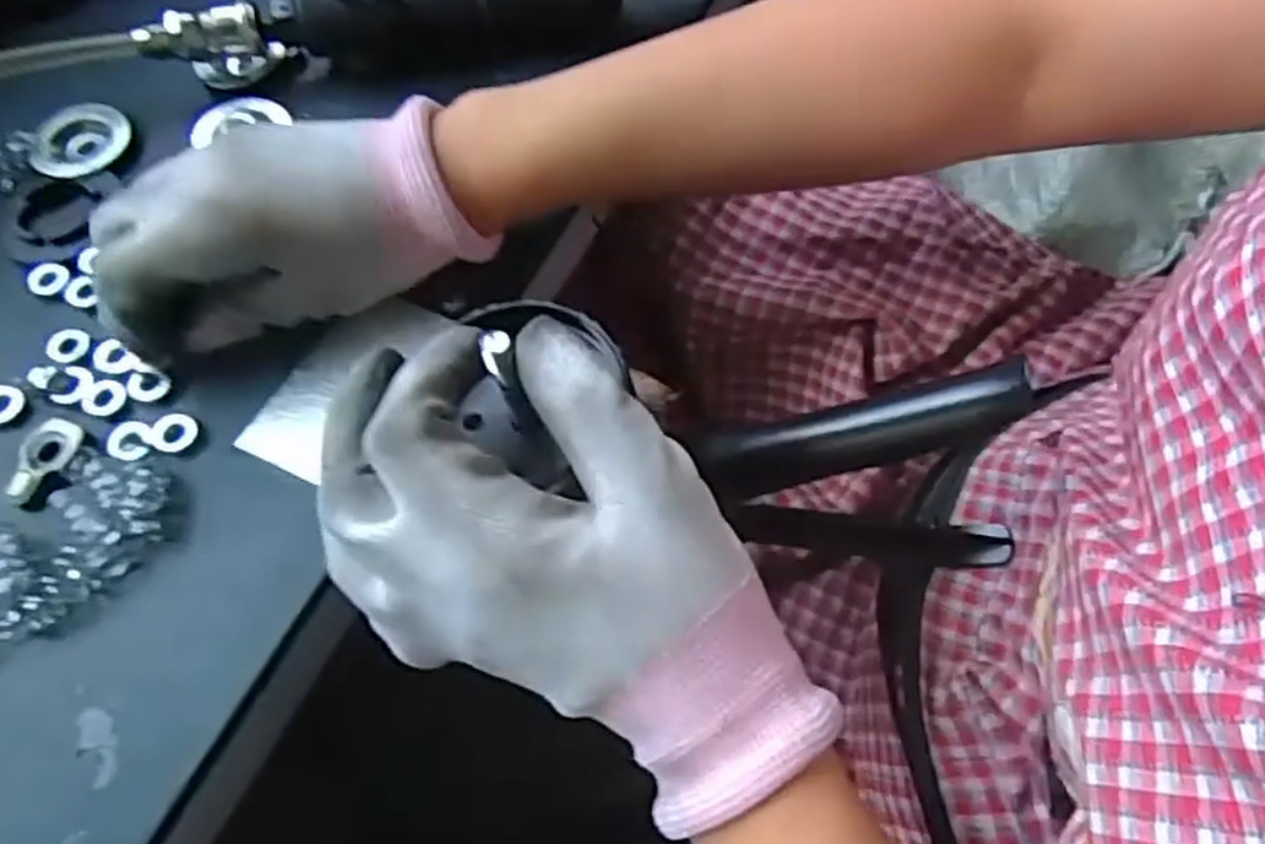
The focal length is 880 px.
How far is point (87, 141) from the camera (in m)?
0.371
